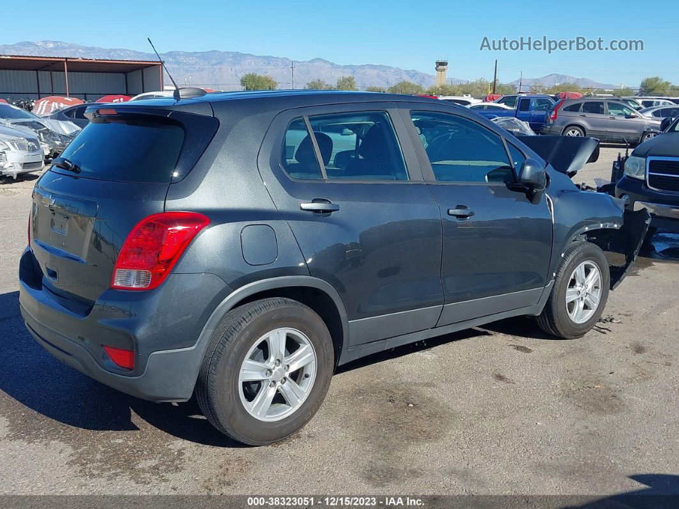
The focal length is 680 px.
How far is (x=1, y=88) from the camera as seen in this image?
150 feet

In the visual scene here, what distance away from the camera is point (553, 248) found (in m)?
4.95

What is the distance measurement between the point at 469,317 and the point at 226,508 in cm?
216

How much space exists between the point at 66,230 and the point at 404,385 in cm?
228

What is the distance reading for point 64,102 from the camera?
28.2 metres

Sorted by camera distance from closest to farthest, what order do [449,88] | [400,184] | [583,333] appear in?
1. [400,184]
2. [583,333]
3. [449,88]

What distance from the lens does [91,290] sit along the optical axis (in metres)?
3.35

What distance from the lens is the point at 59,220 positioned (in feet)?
11.9

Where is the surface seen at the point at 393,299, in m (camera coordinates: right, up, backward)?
(0.32, -0.27, -4.05)

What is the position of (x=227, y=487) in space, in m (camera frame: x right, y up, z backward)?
(-0.54, -1.12, -3.27)

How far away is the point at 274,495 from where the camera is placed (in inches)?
126

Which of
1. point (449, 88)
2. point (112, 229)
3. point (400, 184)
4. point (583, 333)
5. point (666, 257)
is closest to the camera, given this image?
point (112, 229)

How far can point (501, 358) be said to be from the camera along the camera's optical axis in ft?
16.3

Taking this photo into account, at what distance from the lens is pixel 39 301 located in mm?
3689

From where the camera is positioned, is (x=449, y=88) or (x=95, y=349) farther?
(x=449, y=88)

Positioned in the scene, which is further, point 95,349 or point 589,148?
point 589,148

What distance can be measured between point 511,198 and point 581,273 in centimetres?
108

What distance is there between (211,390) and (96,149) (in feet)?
4.83

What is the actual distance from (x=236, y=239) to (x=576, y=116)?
79.0 feet

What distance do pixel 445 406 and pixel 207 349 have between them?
1.61 meters

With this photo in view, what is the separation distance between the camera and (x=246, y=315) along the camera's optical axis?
3.41m

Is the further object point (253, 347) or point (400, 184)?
point (400, 184)

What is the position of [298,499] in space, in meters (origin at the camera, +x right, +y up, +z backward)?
(-0.19, -1.15, -3.20)
